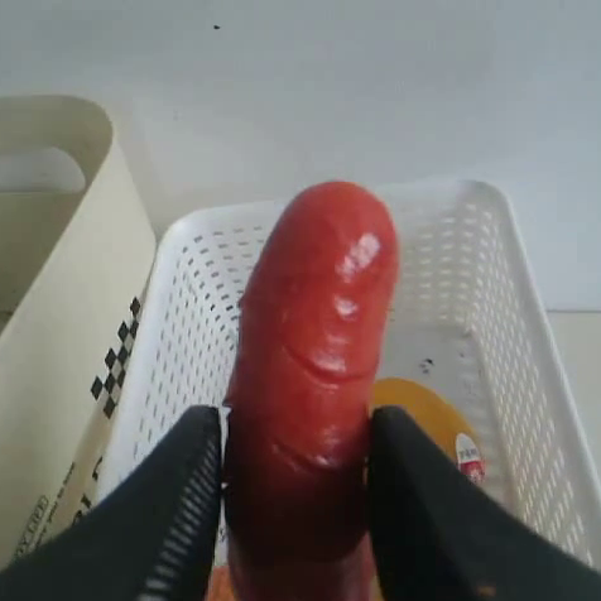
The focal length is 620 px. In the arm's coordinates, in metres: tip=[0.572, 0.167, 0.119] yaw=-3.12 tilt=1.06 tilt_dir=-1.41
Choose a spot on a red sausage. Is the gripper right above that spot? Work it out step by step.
Red sausage: at (313, 342)
Going straight down, the gripper lands at: (300, 453)
Gap right in the picture ≈ 0.008 m
Gap up in the picture ≈ 0.005 m
Picture right, in the arm's axes = (cos(yaw), sin(yaw)) = (cos(-3.12), sin(-3.12)) = (-1.000, -0.022)
Picture up, in the arm's axes = (-sin(yaw), cos(yaw)) = (0.022, -1.000)
Move = gap right × picture right + gap up × picture up = 0.008 × (-1.000, -0.022) + 0.005 × (0.022, -1.000) = (-0.008, -0.005) m
Target = tip + move = (0.572, 0.167) + (-0.008, -0.005) = (0.564, 0.162) m
Distance to move = √((-0.008)² + (-0.005)²) = 0.009 m
Lined up (within 0.02 m)? 0.009 < 0.02, so yes
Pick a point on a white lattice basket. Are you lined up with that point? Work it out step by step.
White lattice basket: at (496, 328)
Going straight down, the gripper lands at: (300, 453)
Gap right in the picture ≈ 0.062 m
Gap up in the picture ≈ 0.101 m
Picture right, in the arm's axes = (cos(yaw), sin(yaw)) = (cos(-3.12), sin(-3.12)) = (-1.000, -0.022)
Picture up, in the arm's axes = (-sin(yaw), cos(yaw)) = (0.022, -1.000)
Move = gap right × picture right + gap up × picture up = 0.062 × (-1.000, -0.022) + 0.101 × (0.022, -1.000) = (-0.060, -0.102) m
Target = tip + move = (0.572, 0.167) + (-0.060, -0.102) = (0.512, 0.065) m
Distance to move = √((-0.060)² + (-0.102)²) = 0.118 m
Lined up (within 0.02 m)? 0.118 ≥ 0.02, so no
